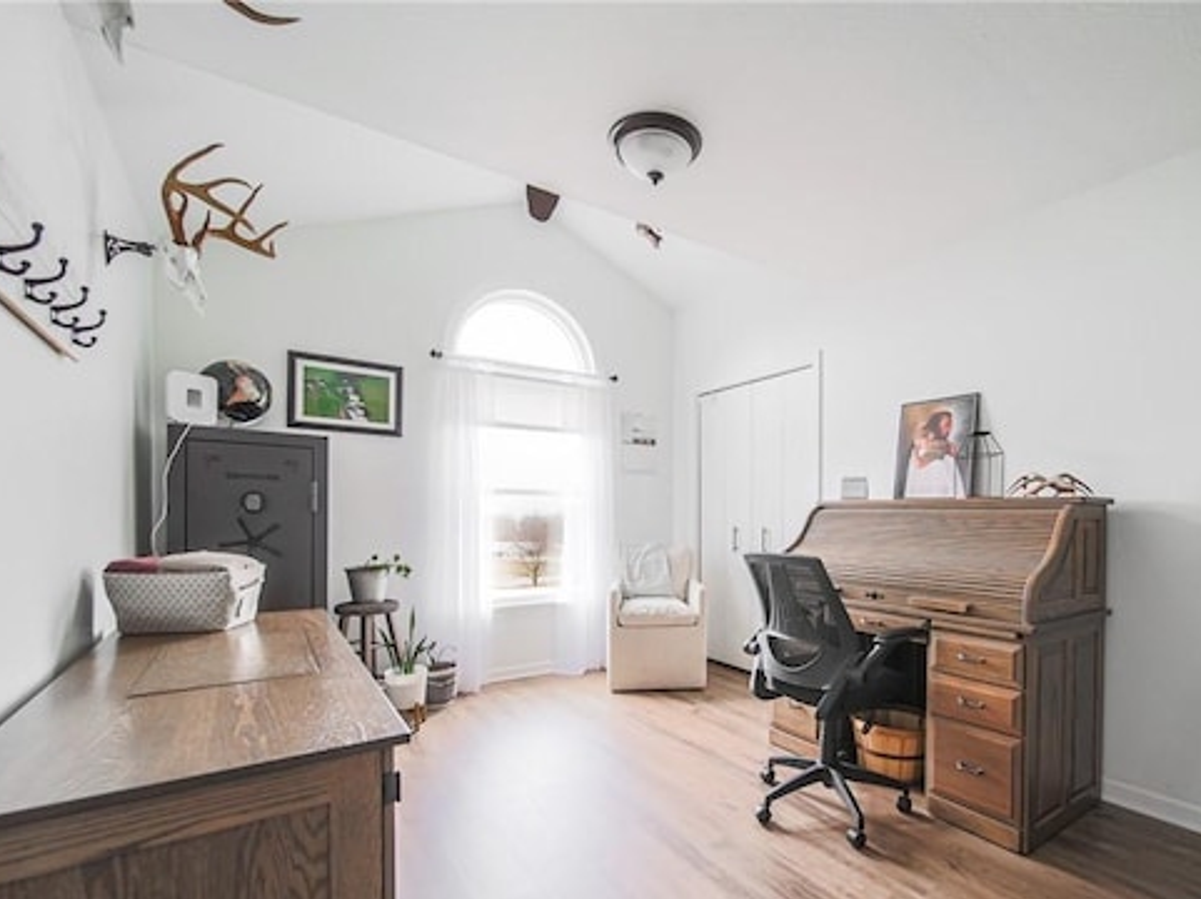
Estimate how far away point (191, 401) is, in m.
2.822
